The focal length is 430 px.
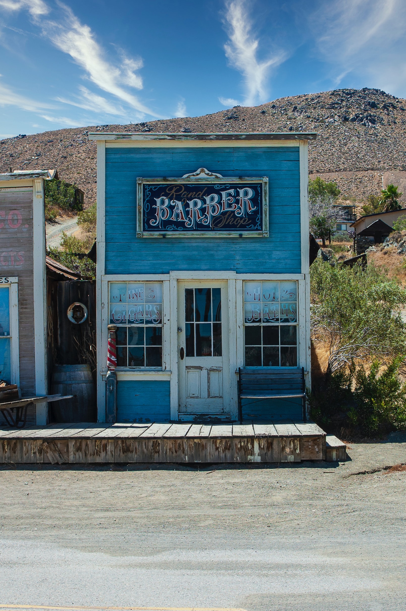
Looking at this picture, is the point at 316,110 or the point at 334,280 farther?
the point at 316,110

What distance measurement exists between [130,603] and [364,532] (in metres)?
2.33

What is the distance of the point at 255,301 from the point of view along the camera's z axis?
7424 mm

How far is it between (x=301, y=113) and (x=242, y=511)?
8420 centimetres

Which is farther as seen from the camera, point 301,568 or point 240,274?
point 240,274

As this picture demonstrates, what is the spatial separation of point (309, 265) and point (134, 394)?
384cm

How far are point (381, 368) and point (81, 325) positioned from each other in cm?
721

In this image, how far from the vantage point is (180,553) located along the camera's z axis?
3.92 metres

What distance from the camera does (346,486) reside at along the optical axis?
206 inches

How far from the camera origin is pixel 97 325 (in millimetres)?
7450

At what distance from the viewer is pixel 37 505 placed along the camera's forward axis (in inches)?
195

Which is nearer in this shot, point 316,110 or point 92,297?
point 92,297

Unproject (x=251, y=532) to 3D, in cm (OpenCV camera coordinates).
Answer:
(48, 223, 428)

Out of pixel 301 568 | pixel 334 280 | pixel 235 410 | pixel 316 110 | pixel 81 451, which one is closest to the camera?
pixel 301 568

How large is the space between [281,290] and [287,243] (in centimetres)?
81

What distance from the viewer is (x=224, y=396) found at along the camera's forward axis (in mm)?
7430

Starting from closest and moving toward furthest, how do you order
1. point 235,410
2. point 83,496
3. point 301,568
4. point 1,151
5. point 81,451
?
point 301,568 → point 83,496 → point 81,451 → point 235,410 → point 1,151

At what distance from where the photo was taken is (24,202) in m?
7.49

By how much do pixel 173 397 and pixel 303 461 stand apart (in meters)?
2.40

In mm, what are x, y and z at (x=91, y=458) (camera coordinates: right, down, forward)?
(-1553, 2122, 6057)

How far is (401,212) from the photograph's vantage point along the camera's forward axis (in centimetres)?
3952

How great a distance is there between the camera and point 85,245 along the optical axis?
20656 mm

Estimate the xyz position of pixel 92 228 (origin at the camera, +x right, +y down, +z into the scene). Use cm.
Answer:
(-663, -463, 2619)
